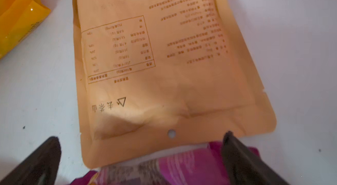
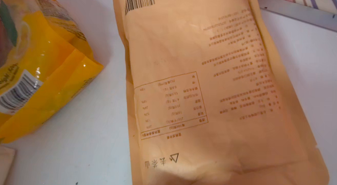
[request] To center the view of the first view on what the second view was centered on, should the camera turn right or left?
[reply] left
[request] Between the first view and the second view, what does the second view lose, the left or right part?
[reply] right
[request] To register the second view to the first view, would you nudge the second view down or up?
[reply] up
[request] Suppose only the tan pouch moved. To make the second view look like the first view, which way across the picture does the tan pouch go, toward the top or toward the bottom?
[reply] toward the top
